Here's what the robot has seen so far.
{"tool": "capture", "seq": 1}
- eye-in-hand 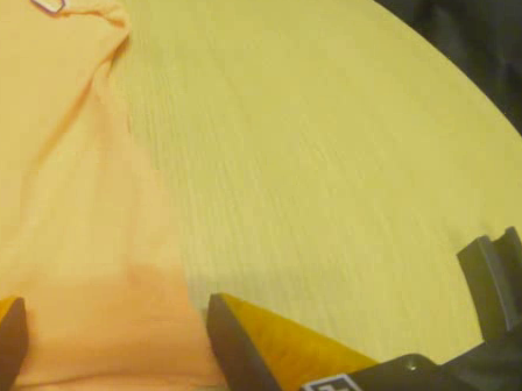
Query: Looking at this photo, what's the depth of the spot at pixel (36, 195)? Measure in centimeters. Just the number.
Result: 17.2
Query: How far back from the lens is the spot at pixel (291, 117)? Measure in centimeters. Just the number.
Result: 28.0
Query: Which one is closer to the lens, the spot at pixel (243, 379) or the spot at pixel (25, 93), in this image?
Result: spot at pixel (243, 379)
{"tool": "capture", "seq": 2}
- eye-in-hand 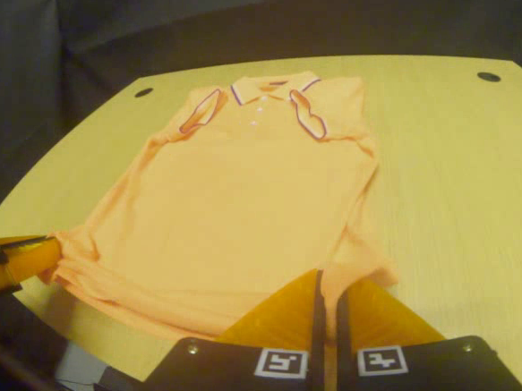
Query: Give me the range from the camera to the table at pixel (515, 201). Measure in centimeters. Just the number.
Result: 22.7
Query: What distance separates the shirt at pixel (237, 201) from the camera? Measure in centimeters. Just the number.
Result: 33.1
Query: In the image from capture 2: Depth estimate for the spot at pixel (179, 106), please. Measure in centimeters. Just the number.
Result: 55.9
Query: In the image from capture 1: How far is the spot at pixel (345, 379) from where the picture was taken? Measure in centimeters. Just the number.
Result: 9.0
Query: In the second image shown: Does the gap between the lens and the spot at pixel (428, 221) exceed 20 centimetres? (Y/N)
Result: Y
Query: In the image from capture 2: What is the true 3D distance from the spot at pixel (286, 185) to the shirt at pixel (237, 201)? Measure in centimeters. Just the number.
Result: 5.9
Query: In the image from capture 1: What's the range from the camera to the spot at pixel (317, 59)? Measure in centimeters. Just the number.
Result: 35.4
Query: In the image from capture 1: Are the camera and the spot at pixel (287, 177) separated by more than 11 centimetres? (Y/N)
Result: Y
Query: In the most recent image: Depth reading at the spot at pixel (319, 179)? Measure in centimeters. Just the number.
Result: 32.4
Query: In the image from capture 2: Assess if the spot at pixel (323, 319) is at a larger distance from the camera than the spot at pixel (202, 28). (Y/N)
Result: N
